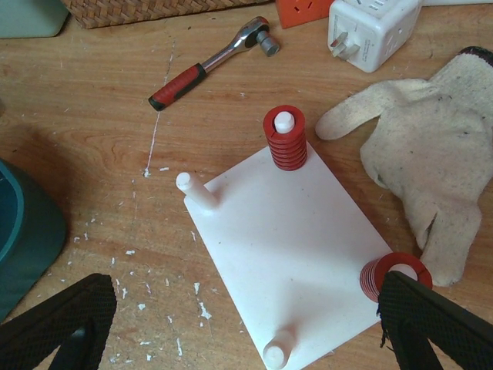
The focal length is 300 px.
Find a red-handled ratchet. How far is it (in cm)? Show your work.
Position in the image: (208, 65)
Opposite edges: (162, 87), (268, 34)
Apparent size = √((268 − 162)² + (87 − 34)²) = 119 px
Actual size ≈ 12.5 cm
Depth = focal length × actual size ÷ apparent size = 300 × 12.5 ÷ 119 = 31.5 cm
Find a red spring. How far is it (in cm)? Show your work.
Position in the image: (285, 139)
Opposite edges: (266, 139), (305, 137)
Apparent size = √((305 − 266)² + (139 − 137)²) = 39 px
Actual size ≈ 2.7 cm
Depth = focal length × actual size ÷ apparent size = 300 × 2.7 ÷ 39 = 20.8 cm
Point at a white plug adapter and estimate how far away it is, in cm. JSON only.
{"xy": [370, 27], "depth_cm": 24.2}
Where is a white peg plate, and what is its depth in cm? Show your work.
Position in the image: (293, 247)
Opposite edges: (252, 156), (345, 341)
Apparent size = √((345 − 252)² + (341 − 156)²) = 207 px
Actual size ≈ 15.8 cm
Depth = focal length × actual size ÷ apparent size = 300 × 15.8 ÷ 207 = 22.9 cm
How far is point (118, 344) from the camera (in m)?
0.25
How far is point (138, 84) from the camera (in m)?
0.35
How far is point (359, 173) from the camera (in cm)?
25.5
